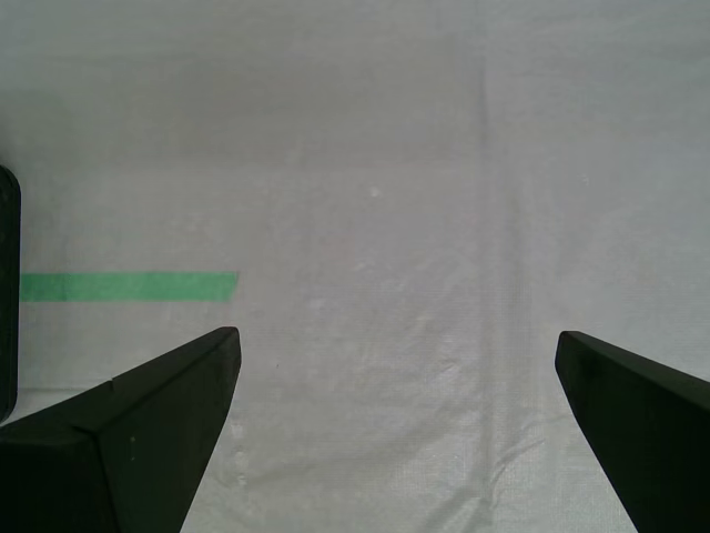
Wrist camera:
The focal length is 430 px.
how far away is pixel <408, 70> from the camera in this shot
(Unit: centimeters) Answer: Depth: 28.3 centimeters.
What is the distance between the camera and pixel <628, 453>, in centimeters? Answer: Looks like 8.2 centimeters.
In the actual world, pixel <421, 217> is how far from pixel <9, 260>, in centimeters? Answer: About 27.4 centimeters, straight-line.
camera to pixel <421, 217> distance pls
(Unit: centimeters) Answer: Maybe 28.1 centimeters.
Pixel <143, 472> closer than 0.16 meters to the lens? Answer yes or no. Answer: Yes
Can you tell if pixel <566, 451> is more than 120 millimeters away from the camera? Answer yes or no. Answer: Yes
